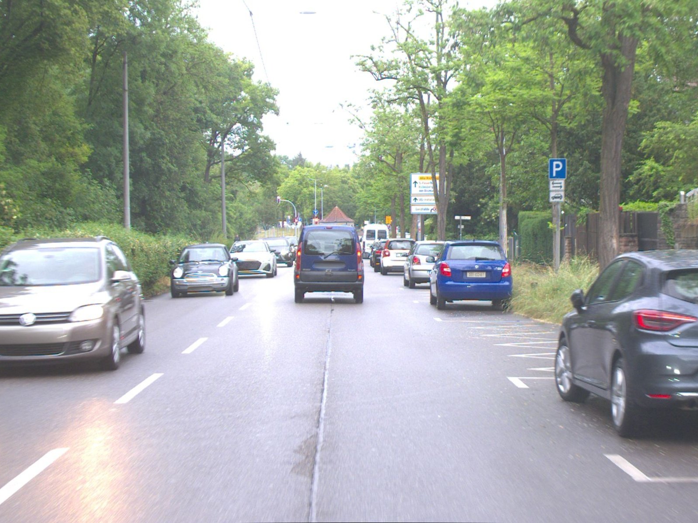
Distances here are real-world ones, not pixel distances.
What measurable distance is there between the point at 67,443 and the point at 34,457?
0.63 meters

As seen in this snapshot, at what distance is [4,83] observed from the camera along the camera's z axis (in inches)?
2032

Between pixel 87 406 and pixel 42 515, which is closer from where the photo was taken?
pixel 42 515

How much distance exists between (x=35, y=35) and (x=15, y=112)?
3.38 metres

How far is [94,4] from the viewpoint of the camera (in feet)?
172

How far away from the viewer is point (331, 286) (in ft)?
111

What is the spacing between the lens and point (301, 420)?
490 inches

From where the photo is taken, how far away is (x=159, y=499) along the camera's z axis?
28.7 feet

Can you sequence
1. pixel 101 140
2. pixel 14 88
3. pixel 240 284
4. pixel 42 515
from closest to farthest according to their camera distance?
pixel 42 515, pixel 240 284, pixel 14 88, pixel 101 140

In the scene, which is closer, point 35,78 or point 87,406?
point 87,406

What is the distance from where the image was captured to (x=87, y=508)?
845cm

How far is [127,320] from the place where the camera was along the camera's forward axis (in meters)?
17.8

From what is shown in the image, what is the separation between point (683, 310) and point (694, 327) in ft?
0.55

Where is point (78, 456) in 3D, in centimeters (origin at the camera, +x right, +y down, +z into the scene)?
(-190, 136, 1049)

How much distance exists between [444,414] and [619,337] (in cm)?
223

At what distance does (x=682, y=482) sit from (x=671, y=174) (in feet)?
111

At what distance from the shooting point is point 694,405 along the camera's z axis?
430 inches

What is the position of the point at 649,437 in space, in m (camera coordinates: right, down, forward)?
(2.28, 1.33, 11.33)

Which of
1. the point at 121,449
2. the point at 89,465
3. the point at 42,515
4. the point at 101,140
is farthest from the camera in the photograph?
the point at 101,140

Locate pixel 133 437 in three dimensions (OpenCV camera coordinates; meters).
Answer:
(-1.64, 1.34, 11.43)

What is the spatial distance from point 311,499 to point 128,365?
30.7 ft

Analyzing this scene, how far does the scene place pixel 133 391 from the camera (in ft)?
48.6

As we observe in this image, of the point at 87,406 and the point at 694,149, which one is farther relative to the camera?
the point at 694,149
